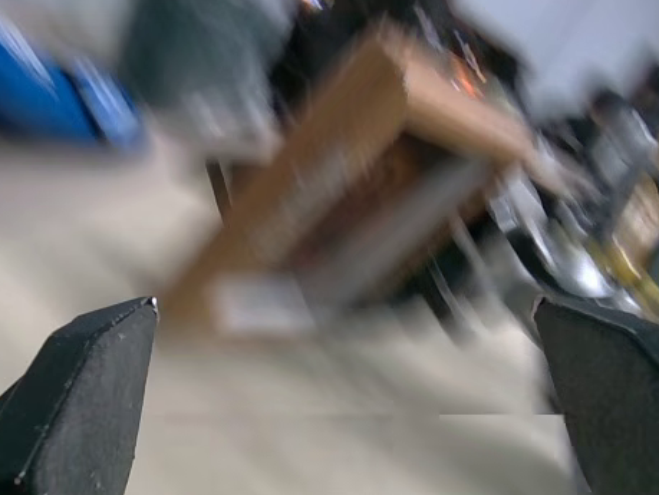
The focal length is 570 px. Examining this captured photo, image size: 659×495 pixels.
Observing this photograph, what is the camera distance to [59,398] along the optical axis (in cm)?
6.3

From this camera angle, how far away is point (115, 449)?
79 millimetres

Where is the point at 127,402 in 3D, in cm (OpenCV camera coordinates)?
(-3.2, 2.4, 8.5)

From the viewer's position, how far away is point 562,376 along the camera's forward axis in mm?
97

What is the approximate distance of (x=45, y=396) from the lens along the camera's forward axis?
2.50 inches

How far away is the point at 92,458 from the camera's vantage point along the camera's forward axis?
0.07m

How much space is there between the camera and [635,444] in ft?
0.25

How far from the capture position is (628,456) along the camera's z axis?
77mm

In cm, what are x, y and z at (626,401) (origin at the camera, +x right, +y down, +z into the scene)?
(4.1, 2.1, 7.8)

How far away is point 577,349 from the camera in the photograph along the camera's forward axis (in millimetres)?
92

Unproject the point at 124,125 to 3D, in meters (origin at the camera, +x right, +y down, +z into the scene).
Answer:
(-0.158, -0.094, 0.433)

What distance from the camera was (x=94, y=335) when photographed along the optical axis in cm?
7.6

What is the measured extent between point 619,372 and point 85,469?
0.07 m
